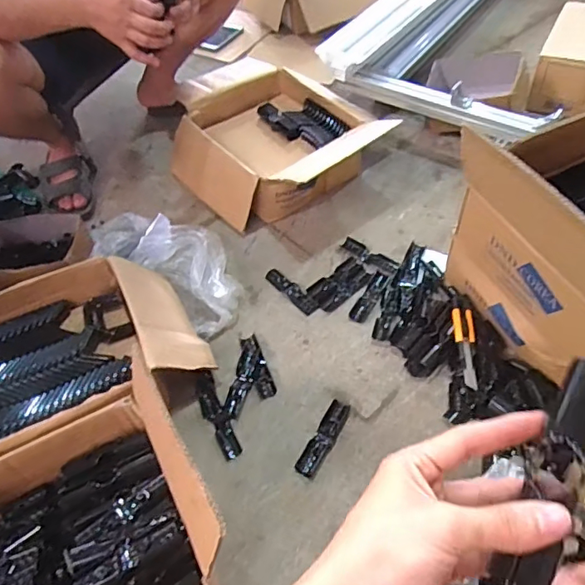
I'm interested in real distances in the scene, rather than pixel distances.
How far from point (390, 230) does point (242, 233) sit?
12.54 inches

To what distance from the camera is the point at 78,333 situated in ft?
3.037

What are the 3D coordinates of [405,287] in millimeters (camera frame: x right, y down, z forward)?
(218, -9, 1009)

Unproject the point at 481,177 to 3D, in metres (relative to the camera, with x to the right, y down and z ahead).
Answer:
(0.270, -0.164, 0.751)

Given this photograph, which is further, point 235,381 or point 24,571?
point 235,381

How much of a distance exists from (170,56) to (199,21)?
0.122 meters

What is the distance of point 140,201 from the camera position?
122.8cm

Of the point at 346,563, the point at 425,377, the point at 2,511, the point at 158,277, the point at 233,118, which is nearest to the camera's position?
the point at 346,563

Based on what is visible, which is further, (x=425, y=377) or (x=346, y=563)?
(x=425, y=377)

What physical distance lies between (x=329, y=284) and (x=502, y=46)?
1023 mm

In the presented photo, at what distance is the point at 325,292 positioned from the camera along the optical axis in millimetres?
1022

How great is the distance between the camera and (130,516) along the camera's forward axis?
0.674 m

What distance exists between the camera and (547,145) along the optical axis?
2.985ft

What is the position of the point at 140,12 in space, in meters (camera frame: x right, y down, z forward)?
(-0.250, -0.459, 0.862)

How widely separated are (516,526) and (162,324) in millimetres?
697

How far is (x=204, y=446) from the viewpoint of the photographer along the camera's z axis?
838 mm

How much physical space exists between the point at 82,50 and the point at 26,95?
7.25 inches

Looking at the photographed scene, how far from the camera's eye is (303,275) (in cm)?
105.1

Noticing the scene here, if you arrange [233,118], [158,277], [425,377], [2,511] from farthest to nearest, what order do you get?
1. [233,118]
2. [158,277]
3. [425,377]
4. [2,511]

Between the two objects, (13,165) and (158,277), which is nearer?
(158,277)

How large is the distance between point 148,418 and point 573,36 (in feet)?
4.306

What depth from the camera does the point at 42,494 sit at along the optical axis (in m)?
0.776

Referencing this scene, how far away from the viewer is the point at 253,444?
2.777ft
